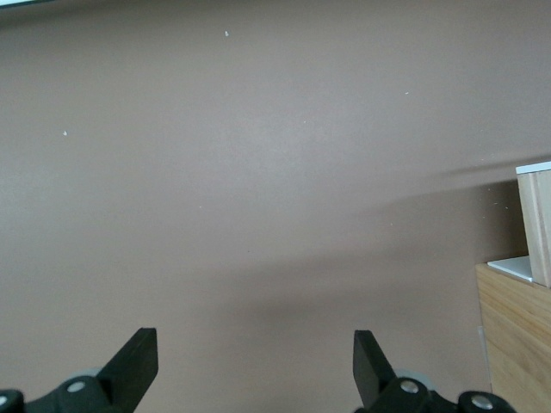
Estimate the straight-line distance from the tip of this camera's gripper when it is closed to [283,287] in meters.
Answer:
0.396

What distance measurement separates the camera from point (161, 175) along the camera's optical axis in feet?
1.822

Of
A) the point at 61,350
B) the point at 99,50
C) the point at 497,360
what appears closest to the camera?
the point at 497,360

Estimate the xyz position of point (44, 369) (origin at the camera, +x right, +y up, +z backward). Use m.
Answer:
(-0.416, -0.284, -0.589)

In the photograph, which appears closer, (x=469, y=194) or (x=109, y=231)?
(x=469, y=194)

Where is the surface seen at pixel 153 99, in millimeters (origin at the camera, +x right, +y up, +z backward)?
(-206, 183, -549)

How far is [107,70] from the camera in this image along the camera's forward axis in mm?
550

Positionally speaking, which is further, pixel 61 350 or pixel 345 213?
pixel 61 350

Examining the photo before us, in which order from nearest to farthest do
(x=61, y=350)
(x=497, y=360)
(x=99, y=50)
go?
1. (x=497, y=360)
2. (x=99, y=50)
3. (x=61, y=350)

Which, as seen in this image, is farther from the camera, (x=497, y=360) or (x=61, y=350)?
(x=61, y=350)

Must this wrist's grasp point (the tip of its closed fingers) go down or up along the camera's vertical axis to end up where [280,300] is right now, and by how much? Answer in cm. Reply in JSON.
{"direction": "down", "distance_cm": 8.9}

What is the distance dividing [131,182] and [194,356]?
12.43 inches

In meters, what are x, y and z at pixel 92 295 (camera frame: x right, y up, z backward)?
(-0.323, -0.148, -0.576)

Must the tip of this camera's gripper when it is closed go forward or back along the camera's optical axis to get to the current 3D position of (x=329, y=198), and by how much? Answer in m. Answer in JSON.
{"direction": "forward", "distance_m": 0.377}

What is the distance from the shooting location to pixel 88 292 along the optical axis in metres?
0.576

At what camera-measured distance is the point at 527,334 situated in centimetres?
43.3

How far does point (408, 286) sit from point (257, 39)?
0.468 m

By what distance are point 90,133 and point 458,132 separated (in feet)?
1.973

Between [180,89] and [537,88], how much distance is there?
1.845ft

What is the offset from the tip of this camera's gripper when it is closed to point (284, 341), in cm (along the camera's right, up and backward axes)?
(2.1, -15.8, -39.6)

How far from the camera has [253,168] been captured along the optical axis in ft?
1.790

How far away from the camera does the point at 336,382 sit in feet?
1.833

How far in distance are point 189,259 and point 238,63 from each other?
1.091ft

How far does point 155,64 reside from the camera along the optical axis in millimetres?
545

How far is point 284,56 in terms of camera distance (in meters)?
0.532

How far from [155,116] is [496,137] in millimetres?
548

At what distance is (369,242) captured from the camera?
54.2 centimetres
